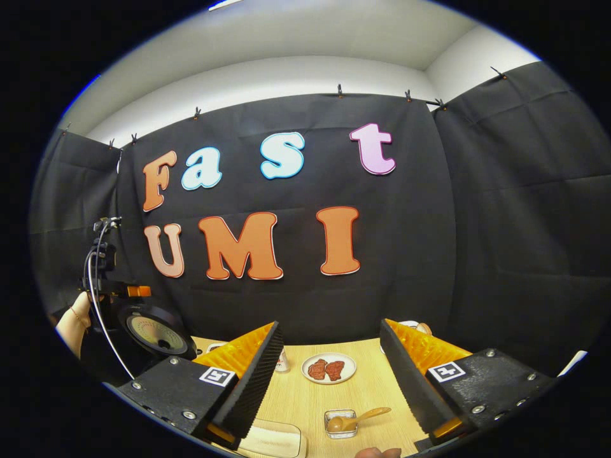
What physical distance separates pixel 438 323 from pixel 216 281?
1.113m

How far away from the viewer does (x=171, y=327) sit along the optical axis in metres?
0.373

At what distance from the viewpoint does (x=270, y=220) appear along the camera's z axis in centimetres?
78.6

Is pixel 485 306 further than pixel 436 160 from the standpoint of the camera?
No

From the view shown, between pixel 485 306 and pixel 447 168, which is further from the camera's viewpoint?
pixel 447 168

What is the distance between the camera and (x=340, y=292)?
0.798 m

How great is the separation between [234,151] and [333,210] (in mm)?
512

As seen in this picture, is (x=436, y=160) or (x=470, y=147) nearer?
(x=470, y=147)

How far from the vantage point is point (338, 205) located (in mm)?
778

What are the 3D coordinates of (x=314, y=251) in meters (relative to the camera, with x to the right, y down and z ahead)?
(0.035, 0.100, 0.792)

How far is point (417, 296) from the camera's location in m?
0.786

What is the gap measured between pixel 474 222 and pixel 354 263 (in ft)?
1.860

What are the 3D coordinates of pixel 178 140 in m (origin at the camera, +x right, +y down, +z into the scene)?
(-0.657, -0.503, 0.793)

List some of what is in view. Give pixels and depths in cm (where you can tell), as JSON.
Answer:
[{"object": "plate", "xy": [328, 367], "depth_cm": 56.9}, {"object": "small glass dish", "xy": [340, 423]}]

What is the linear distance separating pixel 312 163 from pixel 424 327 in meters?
0.783

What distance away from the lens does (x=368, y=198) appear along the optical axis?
775mm

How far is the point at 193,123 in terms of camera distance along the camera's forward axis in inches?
31.10

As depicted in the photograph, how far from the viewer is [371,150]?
30.04 inches
